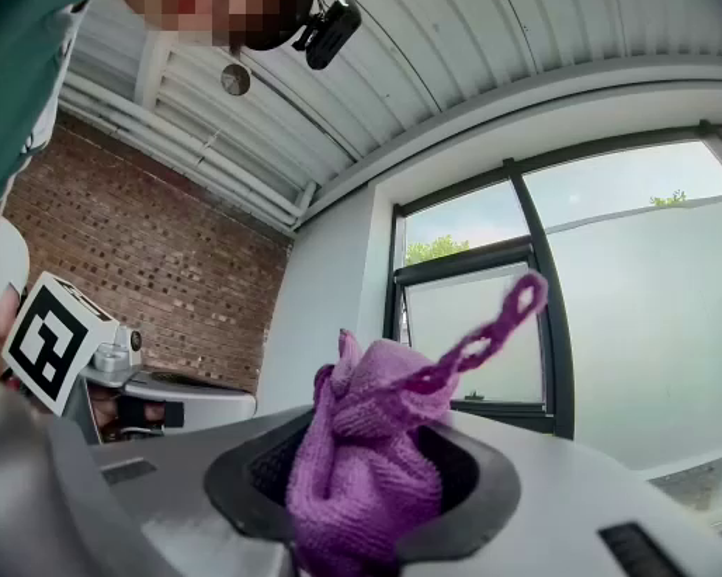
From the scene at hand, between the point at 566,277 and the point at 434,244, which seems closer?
the point at 566,277

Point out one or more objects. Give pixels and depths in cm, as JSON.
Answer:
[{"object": "cloth", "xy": [365, 480], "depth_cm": 6.0}]

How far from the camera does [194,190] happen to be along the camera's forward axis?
1.56 meters

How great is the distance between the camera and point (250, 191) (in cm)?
166.6

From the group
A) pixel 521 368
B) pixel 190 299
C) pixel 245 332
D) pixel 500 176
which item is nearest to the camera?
pixel 521 368

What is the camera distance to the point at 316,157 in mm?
1761

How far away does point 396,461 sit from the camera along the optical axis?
6.6cm

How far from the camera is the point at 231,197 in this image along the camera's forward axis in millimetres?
1742

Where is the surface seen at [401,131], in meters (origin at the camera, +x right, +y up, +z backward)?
(0.303, 1.234, -1.438)

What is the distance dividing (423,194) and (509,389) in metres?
1.50

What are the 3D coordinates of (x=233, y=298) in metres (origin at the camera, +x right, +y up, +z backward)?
(-1.110, -0.080, -1.707)

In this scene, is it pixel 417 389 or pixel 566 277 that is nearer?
pixel 417 389

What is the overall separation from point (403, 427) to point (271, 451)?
1.98 inches

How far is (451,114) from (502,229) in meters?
0.85

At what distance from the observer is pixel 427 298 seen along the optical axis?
4.485 ft

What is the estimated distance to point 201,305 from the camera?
1495 millimetres

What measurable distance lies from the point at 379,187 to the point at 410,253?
1.909 feet

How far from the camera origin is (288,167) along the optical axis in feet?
6.15
